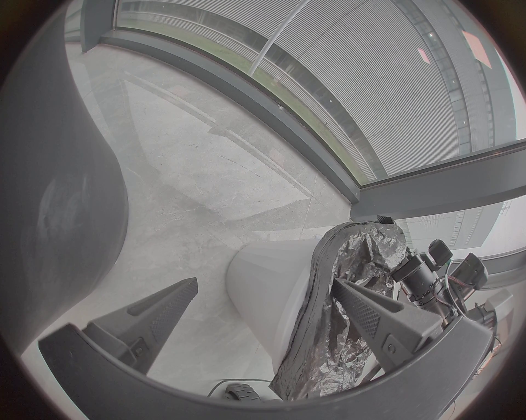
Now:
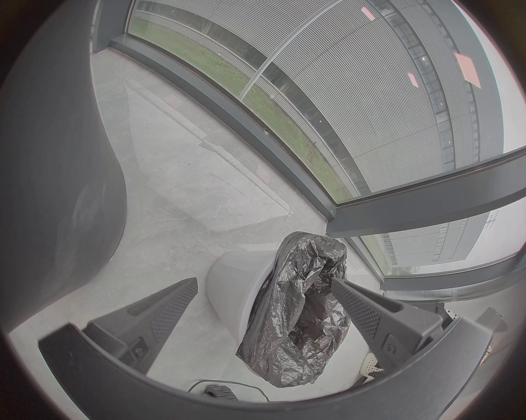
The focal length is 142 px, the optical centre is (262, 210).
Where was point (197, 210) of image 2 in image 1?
[209, 199]
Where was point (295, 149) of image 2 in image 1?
[314, 125]
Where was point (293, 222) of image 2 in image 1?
[316, 207]
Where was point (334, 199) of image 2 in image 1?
[358, 180]
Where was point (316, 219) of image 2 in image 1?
[339, 202]
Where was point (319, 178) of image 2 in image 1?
[342, 157]
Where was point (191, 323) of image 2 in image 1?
[210, 325]
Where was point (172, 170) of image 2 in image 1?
[177, 155]
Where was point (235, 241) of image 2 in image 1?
[254, 231]
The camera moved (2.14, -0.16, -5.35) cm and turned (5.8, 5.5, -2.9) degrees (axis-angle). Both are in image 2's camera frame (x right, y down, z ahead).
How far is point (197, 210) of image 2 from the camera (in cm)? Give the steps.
In image 1: (209, 199)
Lens distortion: small
Without the rotation = (209, 199) rotated by (-5.8, -5.5, 2.9) degrees = (193, 210)
Shift in x = 193 - 197 = -4 px, too small to triangulate
Depth by eye: about 35.3 cm
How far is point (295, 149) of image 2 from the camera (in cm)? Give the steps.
In image 1: (314, 125)
Lens distortion: too large to triangulate
Depth by eye: about 54.7 cm
